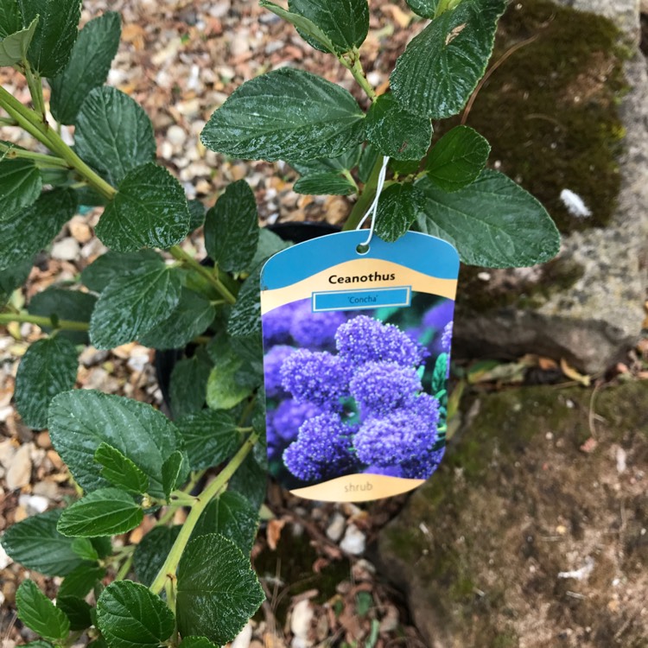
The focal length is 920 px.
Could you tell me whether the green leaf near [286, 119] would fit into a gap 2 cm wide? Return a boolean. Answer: false
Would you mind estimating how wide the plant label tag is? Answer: To grasp the plant label tag, the gripper must open about 9.0 cm.
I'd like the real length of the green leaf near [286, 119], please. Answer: The actual length of the green leaf near [286, 119] is close to 6.5 cm.
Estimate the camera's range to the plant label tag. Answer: The estimated depth of the plant label tag from the camera is 44.4 cm.
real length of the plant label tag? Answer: Judging from the image, the plant label tag is about 13.0 cm long.
